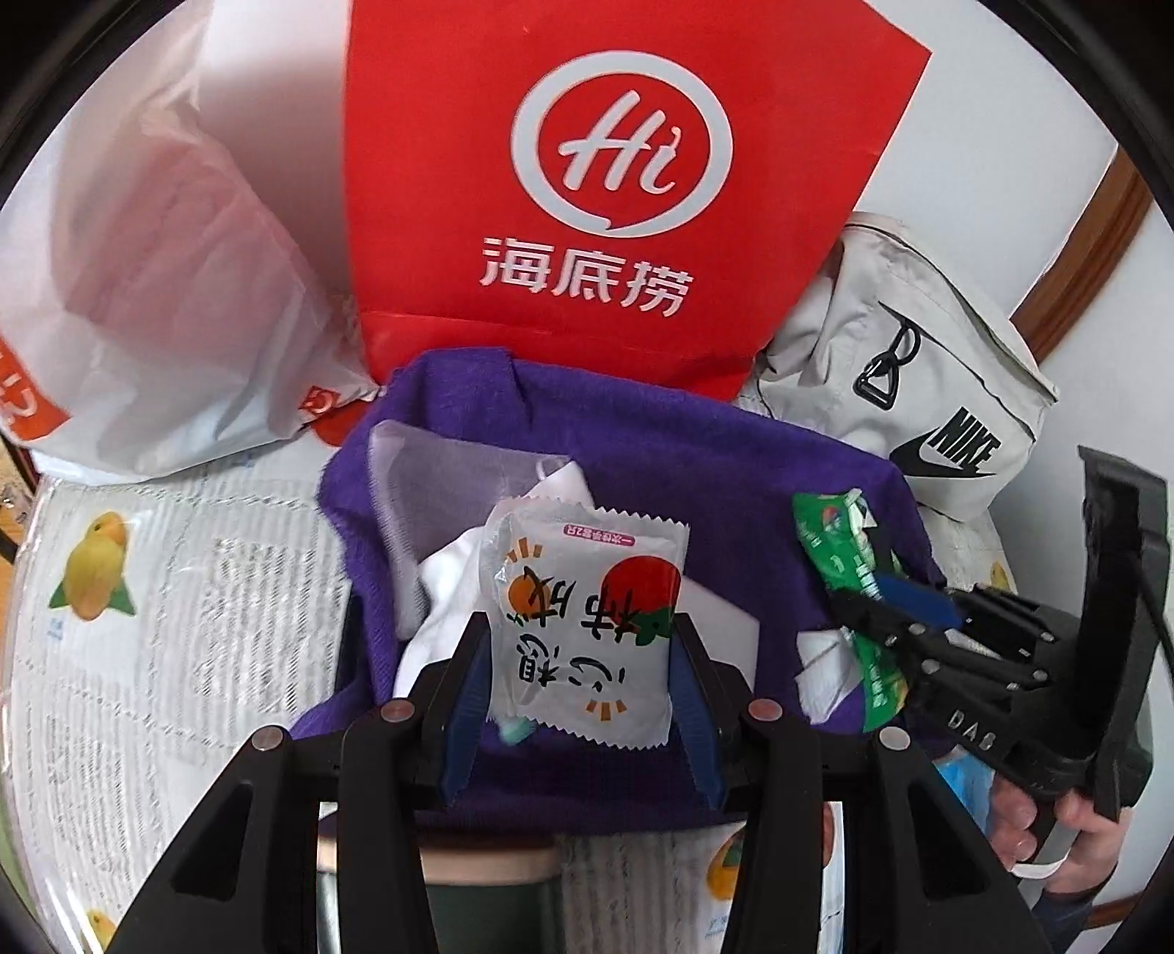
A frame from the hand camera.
To get the white snack packet near 584,617 to the position of the red paper bag near 610,184, move it in camera terms 1.1 centimeters to the right, 15.6 centimeters up and 3.4 centimeters forward.
the depth move for the purple towel near 661,456 to reach the white snack packet, relative to the camera, is closer
Toward the purple towel near 661,456, the red paper bag near 610,184 must move in the image in this vertical direction: down.
